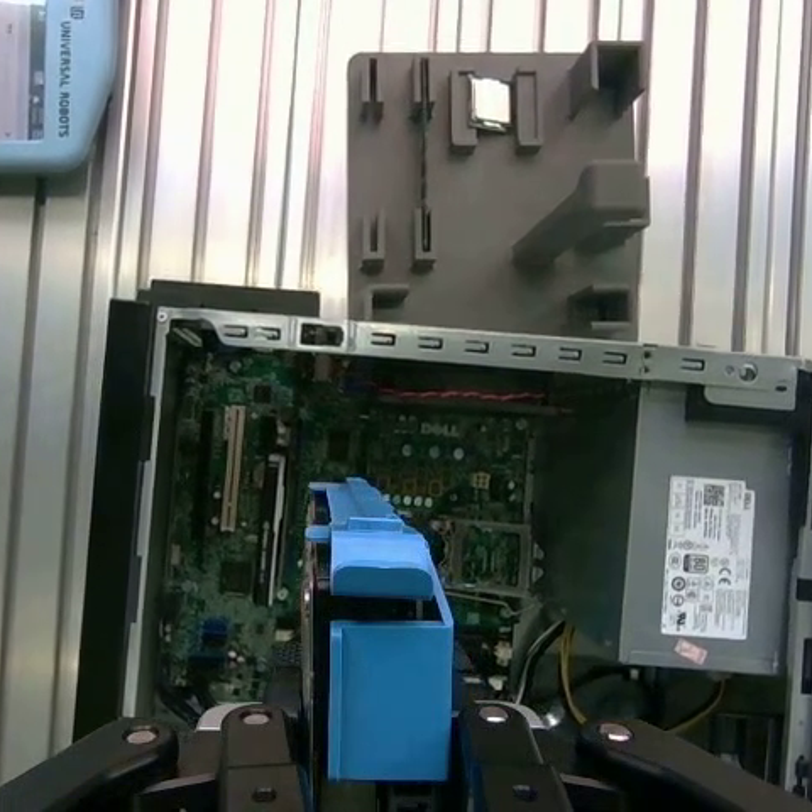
Before I do anything, I need to know how wide the grey power supply is. Use a full sentence.
Side to side, the width of the grey power supply is about 5.9 inches.
How far is the motherboard at (361,444) away from the carrier at (383,660)? Use a full sentence.
Between the motherboard and the carrier, the distance is 14.0 inches.
